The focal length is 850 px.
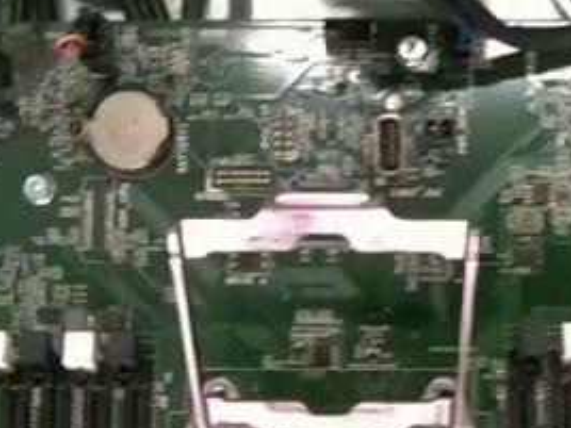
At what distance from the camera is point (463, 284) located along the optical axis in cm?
20.7

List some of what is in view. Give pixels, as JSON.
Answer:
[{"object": "cpu cover", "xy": [318, 231]}]

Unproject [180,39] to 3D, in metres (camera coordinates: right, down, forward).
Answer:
(-0.027, -0.045, 0.223)

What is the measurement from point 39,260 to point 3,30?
61mm

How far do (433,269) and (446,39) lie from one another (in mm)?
59

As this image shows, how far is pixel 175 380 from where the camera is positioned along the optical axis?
0.21 metres

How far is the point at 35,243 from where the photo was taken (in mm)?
220

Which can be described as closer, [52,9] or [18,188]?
[18,188]

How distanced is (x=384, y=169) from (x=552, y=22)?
0.215 ft

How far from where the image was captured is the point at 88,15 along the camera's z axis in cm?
20.7

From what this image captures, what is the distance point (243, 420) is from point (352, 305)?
39 mm

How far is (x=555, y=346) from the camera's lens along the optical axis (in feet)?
0.62

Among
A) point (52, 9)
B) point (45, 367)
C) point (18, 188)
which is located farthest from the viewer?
point (52, 9)

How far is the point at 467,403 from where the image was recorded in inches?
8.04

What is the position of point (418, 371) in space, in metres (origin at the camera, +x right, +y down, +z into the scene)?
(0.033, 0.039, 0.206)

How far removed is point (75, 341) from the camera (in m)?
0.20

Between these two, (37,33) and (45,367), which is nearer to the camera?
(45,367)

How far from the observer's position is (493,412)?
20.3 centimetres
